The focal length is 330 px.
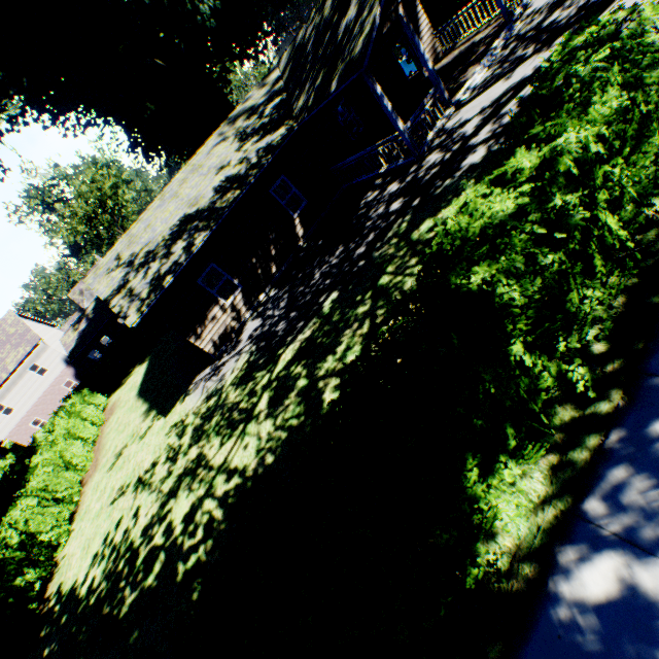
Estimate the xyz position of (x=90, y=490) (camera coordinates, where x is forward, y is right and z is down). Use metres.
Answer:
(15.83, -11.50, 7.74)

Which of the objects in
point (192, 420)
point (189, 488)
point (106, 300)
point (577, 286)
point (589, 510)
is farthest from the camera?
point (106, 300)

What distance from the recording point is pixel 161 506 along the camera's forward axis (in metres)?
10.0

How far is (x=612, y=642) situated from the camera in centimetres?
283

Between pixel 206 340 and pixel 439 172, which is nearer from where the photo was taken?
pixel 439 172

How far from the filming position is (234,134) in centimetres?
1602

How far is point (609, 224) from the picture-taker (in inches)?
160

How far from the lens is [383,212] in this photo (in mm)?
11477

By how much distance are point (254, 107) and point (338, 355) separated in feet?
49.2

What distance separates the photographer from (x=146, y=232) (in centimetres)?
1492

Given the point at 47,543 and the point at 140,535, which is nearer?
the point at 140,535

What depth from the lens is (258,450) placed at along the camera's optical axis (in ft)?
27.0

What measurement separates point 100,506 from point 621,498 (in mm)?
17080

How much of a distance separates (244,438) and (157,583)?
3763 millimetres

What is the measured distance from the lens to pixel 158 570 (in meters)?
8.16

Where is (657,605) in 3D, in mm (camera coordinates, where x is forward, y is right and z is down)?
(2777, 2764, 2330)

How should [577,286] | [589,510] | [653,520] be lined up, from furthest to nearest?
[577,286] → [589,510] → [653,520]

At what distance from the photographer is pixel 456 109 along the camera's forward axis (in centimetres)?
1241

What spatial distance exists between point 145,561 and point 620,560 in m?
10.3

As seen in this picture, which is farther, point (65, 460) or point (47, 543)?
point (65, 460)

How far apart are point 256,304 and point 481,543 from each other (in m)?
12.4

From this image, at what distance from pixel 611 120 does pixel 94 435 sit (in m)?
28.3

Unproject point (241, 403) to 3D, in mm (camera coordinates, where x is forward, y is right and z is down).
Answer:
(10375, -2772, 2318)
